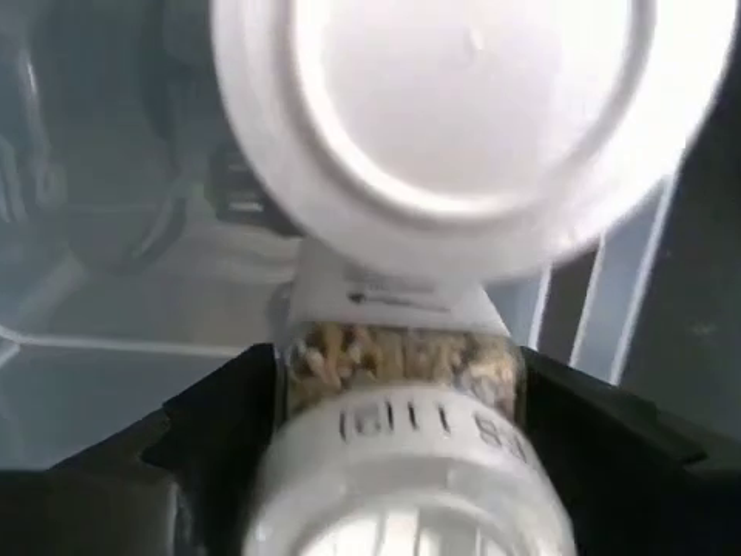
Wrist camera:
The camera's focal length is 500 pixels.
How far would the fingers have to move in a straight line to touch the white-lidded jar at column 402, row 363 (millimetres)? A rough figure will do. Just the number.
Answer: 31
